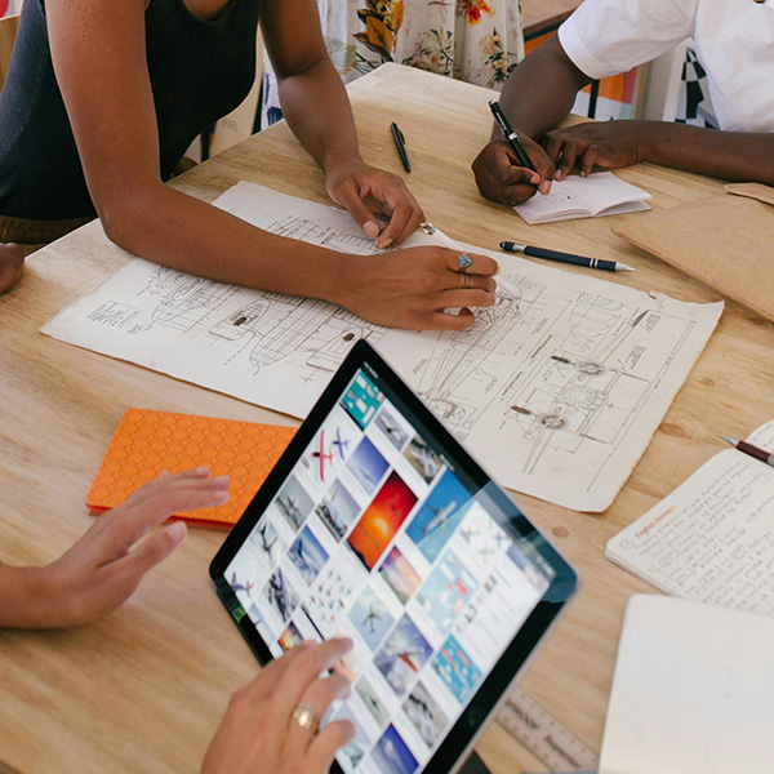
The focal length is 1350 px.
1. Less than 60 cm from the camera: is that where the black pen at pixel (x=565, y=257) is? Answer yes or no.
No
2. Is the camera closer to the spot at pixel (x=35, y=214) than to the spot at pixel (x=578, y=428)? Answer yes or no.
No
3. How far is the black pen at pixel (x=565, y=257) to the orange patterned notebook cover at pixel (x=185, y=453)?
About 47 cm
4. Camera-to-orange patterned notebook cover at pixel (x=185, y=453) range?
About 112 cm
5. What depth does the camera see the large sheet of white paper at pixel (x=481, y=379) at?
About 120 cm
